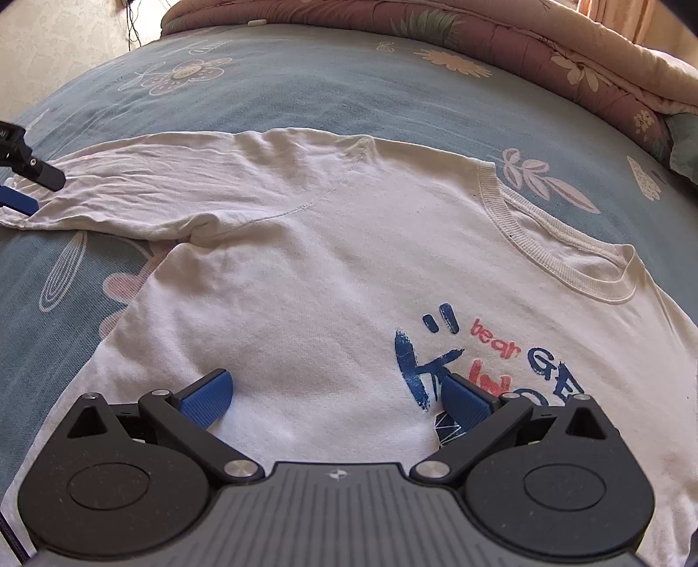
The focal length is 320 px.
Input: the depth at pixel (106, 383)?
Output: Estimated at 0.137 m.
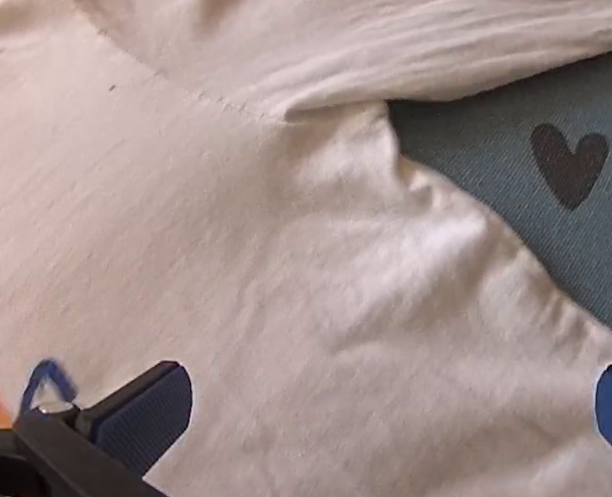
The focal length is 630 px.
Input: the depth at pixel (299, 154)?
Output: Estimated at 0.219 m.
